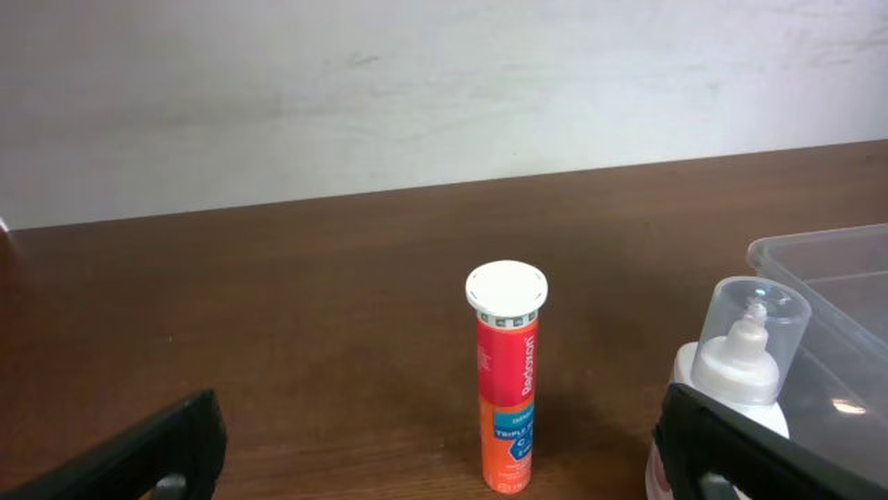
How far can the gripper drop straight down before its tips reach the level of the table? 17.3 centimeters
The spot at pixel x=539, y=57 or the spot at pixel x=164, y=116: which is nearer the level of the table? the spot at pixel x=164, y=116
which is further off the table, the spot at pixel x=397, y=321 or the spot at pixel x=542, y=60 the spot at pixel x=542, y=60
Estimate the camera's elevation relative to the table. 25.1 centimeters
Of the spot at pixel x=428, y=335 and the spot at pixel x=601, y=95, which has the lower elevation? the spot at pixel x=428, y=335
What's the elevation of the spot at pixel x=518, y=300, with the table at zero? 13.7 centimeters
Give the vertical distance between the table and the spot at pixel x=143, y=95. 15.8 centimeters
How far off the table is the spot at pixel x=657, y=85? 10.6 centimeters
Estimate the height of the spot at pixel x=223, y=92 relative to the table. 15.2 centimeters
